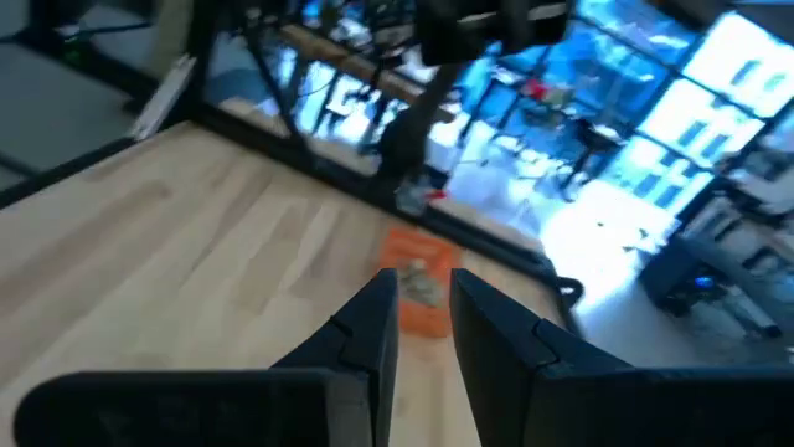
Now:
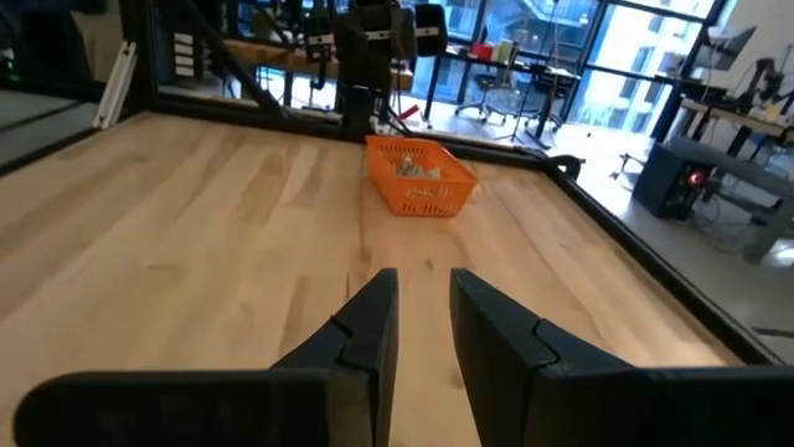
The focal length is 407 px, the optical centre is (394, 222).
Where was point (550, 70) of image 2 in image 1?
[595, 128]
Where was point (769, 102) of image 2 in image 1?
out of view
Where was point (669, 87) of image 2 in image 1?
[709, 175]
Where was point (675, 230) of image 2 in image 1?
[667, 323]
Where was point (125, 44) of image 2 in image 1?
[186, 57]
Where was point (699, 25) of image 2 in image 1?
[759, 122]
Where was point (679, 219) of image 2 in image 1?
[675, 314]
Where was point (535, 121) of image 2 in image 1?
[568, 168]
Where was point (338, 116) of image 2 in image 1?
[367, 170]
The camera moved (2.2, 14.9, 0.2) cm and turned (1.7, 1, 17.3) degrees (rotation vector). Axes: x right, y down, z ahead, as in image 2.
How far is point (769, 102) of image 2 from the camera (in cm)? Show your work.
Same point in image 1: out of view, so can't triangulate
Depth by eye ≈ 305.0 cm
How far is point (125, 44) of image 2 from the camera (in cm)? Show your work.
Same point in image 1: (186, 57)
Lens distortion: small
Without the rotation = (186, 57) rotated by (-1.7, -1, -17.3) degrees = (141, 139)
Shift in y = 139 − 44 = 95 px
Pixels from centre = 139 − 222 = -83 px
Depth = (focal length × move down − pixels from centre × move ahead) ÷ shift = (407 × 14.9 − (-83) × 0.2) ÷ 95 = (6064.3 − (-16.6)) ÷ 95 = 6080.9 ÷ 95 = 64.0 cm
